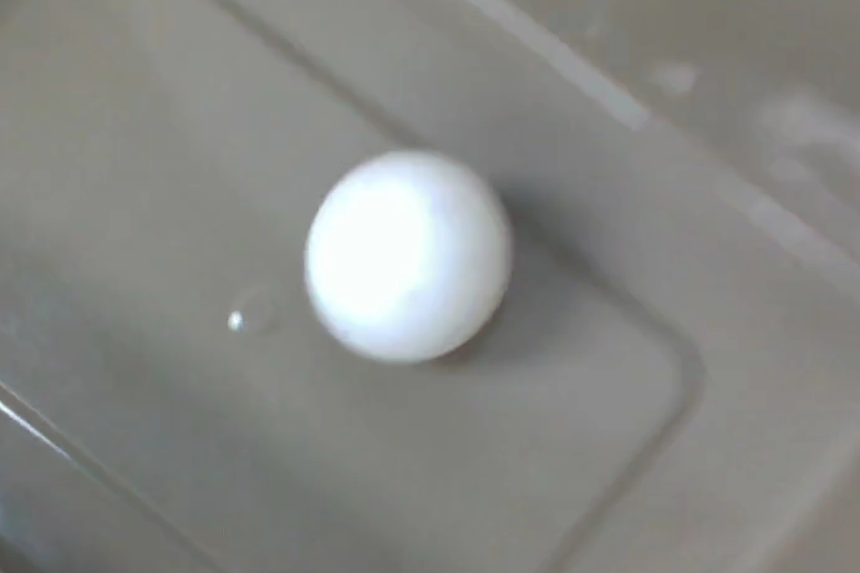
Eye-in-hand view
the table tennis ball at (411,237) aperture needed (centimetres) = 4
